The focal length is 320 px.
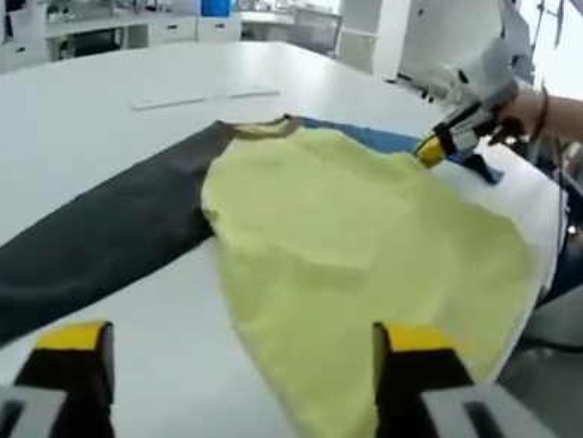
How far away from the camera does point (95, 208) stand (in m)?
0.257

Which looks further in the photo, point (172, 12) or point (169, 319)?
point (172, 12)

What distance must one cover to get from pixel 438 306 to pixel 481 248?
0.124m

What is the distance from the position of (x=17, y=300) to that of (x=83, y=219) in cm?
10.6

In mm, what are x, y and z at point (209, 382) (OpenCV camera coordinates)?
(-46, 101, 169)

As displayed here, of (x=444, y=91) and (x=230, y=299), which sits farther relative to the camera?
(x=444, y=91)

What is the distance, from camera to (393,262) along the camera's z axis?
27.8 centimetres

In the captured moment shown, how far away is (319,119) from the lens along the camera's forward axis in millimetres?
525

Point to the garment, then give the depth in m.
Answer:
(346, 238), 0.292 m

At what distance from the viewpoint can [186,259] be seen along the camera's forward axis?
0.793 feet

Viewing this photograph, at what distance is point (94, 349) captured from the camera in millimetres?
75

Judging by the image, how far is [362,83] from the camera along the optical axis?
2.618 feet

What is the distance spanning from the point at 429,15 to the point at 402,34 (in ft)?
2.509

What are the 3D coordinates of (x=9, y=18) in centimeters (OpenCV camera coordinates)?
(-193.2, -141.3, 116.1)

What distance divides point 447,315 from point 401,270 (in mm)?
60

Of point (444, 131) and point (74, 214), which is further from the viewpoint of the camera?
point (444, 131)

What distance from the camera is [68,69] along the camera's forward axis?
644 millimetres

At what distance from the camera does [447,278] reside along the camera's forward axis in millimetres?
271

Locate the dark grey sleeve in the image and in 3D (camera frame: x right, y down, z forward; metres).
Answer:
(79, 245), at (-0.176, 0.026, 0.219)
